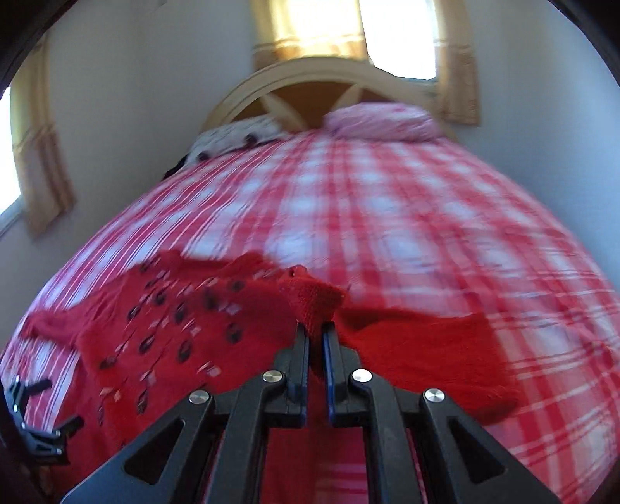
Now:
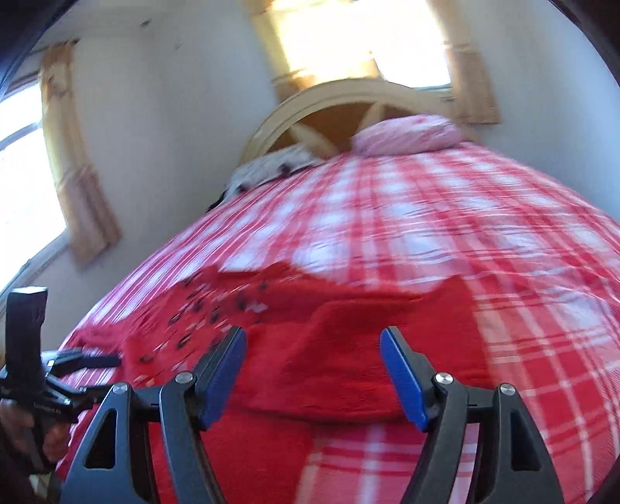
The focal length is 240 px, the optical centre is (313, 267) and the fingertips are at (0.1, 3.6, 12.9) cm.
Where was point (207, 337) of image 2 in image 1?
[174, 339]
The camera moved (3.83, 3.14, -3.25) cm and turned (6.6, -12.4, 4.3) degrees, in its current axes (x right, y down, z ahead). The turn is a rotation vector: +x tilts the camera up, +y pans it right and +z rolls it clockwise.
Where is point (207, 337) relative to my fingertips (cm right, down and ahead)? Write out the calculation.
Match in image 1: (174, 339)
Lens distortion: too large to triangulate
Depth ≈ 27.4 cm
Right of the camera ≈ -13.5 cm
Down from the camera ≈ 8.8 cm
From the fingertips = (right, down, depth) - fingertips = (-13.5, 8.8, 27.4) - (0.1, 3.6, 12.9) = (-13.6, 5.2, 14.5) cm
If I closed now, would that point be between the fingertips? no
